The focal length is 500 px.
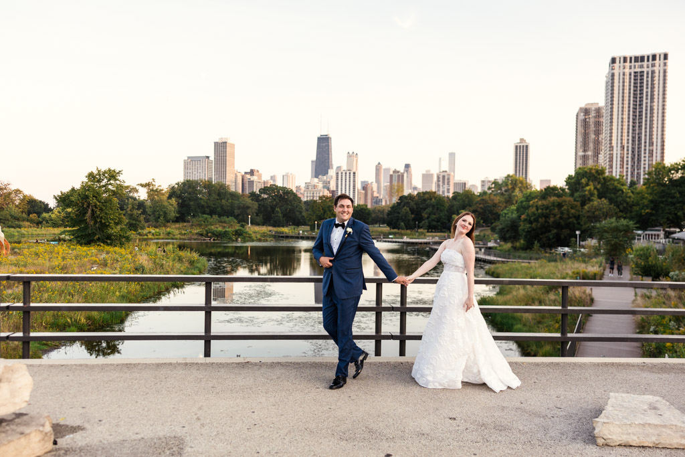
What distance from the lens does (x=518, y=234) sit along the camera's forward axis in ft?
217

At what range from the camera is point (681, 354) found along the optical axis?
855cm

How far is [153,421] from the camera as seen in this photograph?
3834 mm

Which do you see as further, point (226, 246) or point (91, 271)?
point (226, 246)

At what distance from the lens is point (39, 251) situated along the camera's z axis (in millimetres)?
21250

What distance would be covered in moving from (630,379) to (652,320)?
7847 mm

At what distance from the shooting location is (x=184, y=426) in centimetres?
375

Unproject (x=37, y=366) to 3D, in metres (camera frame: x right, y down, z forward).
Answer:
(-3.12, 1.41, 5.09)

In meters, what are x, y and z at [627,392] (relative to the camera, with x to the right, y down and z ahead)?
(2.74, 1.57, 4.79)

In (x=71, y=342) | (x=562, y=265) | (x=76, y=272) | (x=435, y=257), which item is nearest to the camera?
(x=435, y=257)

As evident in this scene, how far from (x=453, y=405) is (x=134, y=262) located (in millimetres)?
24021

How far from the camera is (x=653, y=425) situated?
11.7 feet

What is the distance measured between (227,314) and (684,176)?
59128mm

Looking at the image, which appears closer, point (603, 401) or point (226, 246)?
point (603, 401)

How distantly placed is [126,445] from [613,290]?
70.1 feet

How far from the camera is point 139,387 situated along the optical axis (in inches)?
180

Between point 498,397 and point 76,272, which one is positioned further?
point 76,272

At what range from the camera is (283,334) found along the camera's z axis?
5.65 m

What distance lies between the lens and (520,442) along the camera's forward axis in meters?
3.60

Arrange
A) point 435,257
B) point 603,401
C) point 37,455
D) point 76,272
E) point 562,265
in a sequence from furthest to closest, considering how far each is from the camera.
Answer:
point 562,265, point 76,272, point 435,257, point 603,401, point 37,455

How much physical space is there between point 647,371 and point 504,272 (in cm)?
3212

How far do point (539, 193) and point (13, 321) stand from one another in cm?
7692

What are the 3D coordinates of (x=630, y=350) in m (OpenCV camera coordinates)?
(6.05, 2.56, 10.48)
